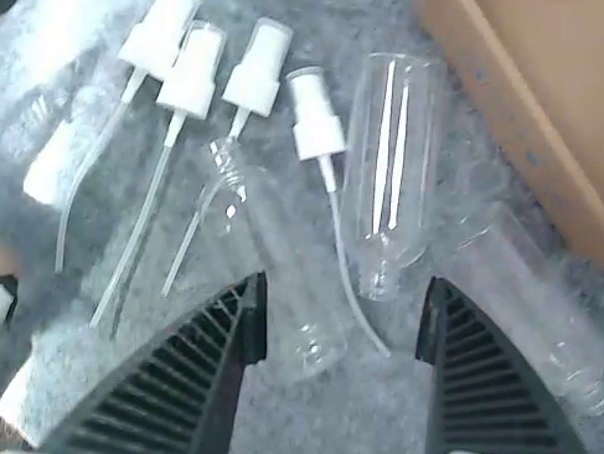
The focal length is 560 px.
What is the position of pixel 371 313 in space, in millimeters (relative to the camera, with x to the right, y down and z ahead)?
(35, 44, 284)

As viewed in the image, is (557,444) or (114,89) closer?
(557,444)

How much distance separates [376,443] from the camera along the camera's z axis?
0.957 ft

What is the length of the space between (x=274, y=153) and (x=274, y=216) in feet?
0.10

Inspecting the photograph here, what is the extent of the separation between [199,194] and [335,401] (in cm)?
12.5

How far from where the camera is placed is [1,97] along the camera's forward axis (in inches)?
10.56

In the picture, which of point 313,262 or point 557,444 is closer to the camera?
point 557,444

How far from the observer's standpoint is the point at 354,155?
0.896 feet

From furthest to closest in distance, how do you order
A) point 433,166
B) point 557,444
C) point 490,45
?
point 433,166
point 490,45
point 557,444

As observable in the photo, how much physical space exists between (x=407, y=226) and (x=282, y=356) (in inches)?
3.58

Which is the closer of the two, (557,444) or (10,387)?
(557,444)

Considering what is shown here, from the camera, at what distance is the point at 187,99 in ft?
0.83

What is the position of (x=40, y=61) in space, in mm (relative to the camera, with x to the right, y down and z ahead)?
(-124, -79, 267)

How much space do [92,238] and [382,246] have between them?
0.14 meters

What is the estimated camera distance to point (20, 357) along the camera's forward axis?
11.10 inches

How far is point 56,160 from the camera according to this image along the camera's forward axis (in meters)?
0.27

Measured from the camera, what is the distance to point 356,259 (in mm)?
280

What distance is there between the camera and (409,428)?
0.956 feet

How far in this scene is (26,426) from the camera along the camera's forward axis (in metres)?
0.28

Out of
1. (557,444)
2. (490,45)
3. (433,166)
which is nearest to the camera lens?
(557,444)

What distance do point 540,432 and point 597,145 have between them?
0.760 feet

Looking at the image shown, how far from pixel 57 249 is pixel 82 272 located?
1.6 centimetres

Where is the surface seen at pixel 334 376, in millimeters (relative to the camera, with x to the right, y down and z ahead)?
(16, 76, 287)
